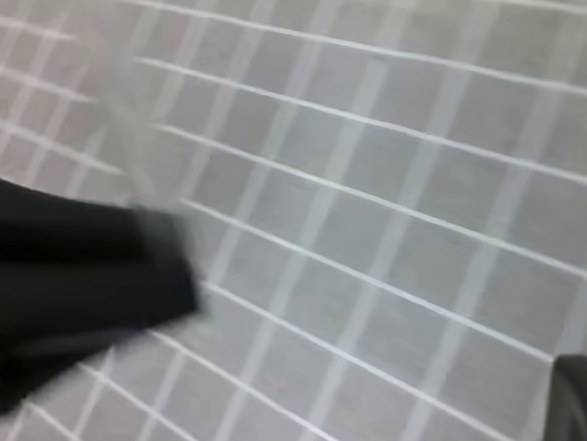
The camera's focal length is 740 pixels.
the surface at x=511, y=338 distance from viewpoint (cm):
31.8
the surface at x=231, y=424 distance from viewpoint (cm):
37.7
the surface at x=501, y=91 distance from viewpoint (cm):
35.5
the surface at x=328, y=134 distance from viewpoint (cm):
40.1
